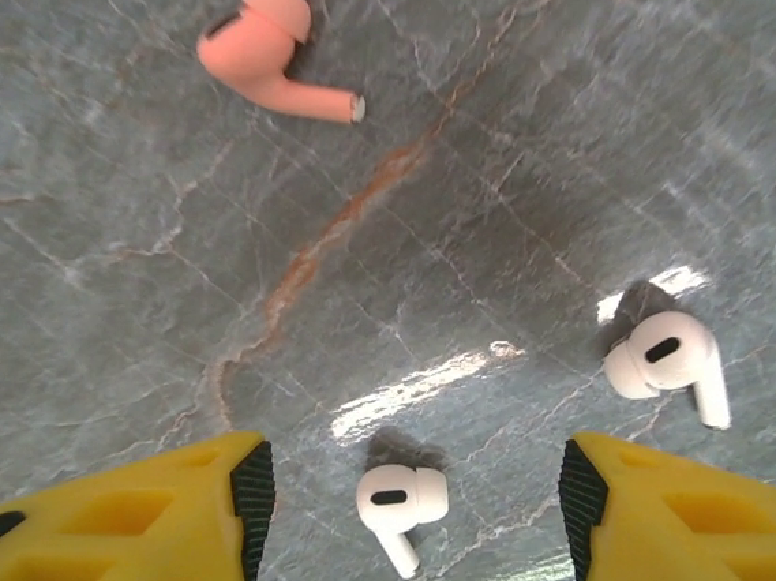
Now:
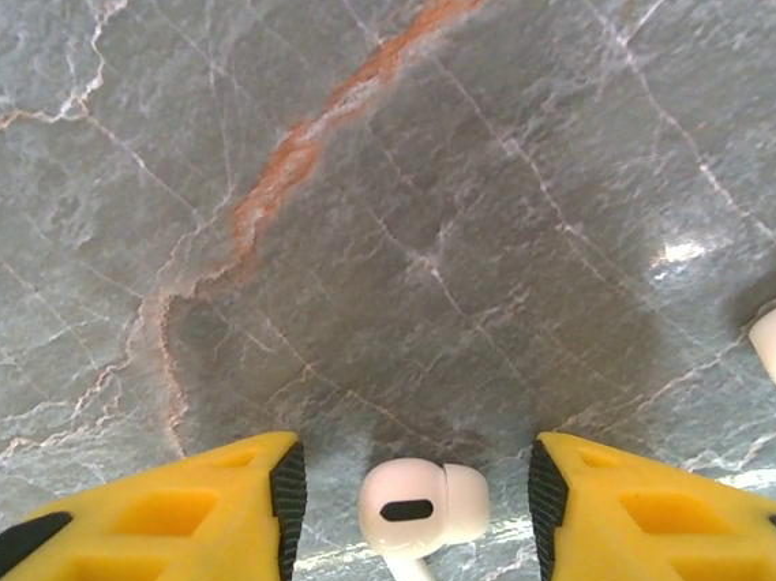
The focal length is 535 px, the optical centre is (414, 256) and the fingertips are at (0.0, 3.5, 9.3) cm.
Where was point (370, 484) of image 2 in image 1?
[363, 482]
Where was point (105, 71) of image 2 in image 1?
[183, 223]
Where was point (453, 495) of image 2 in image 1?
[421, 487]
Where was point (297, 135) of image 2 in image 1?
[303, 255]
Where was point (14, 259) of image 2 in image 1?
[121, 343]
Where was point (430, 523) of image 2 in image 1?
[405, 506]
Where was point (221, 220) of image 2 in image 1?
[257, 310]
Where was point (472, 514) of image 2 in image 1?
[436, 501]
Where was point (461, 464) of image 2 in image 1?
[428, 467]
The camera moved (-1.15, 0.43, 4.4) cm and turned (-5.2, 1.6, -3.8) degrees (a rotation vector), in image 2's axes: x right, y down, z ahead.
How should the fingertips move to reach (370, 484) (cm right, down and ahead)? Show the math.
Match in image 1: (363, 482)
Lens distortion: small
Corrected for the turn = (363, 482) rotated by (5.2, -1.6, 3.8) degrees = (337, 423)
Parallax in y = 423 − 484 = -61 px
Pixels from centre = 423 − 256 = 167 px
Depth = (focal length × move down − pixels from centre × move ahead) ÷ parallax = (535 × 0.43 − 167 × 4.4) ÷ (-61) = (230.05 − 734.8) ÷ (-61) = -504.75 ÷ (-61) = 8.3 cm
Right of the camera = (x − centre x) × depth ÷ focal length = (370 − 414) × 8.3 ÷ 535 = -0.7 cm
Down from the camera = (y − centre y) × depth ÷ focal length = (484 − 256) × 8.3 ÷ 535 = 3.5 cm
From the fingertips = (right, down, depth) − fingertips = (-0.7, 3.5, 8.3) − (0.0, 3.5, 9.3) = (-0.7, 0.0, -1.0) cm
If I closed now, would that point be between the fingertips? yes
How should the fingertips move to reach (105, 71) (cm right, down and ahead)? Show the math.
Match in image 1: (183, 223)
Lens distortion: small
Corrected for the turn = (183, 223) rotated by (5.2, -1.6, 3.8) degrees = (167, 157)
Parallax in y = 157 − 71 = 86 px
Pixels from centre = 157 − 256 = -99 px
Depth = (focal length × move down − pixels from centre × move ahead) ÷ parallax = (535 × 0.43 − (-99) × 4.4) ÷ 86 = (230.05 − (-435.6)) ÷ 86 = 665.65 ÷ 86 = 7.7 cm
Right of the camera = (x − centre x) × depth ÷ focal length = (105 − 414) × 7.7 ÷ 535 = -4.4 cm
Down from the camera = (y − centre y) × depth ÷ focal length = (71 − 256) × 7.7 ÷ 535 = -2.7 cm
From the fingertips = (right, down, depth) − fingertips = (-4.4, -2.7, 7.7) − (0.0, 3.5, 9.3) = (-4.4, -6.2, -1.6) cm
If I closed now, would that point be between the fingertips? no
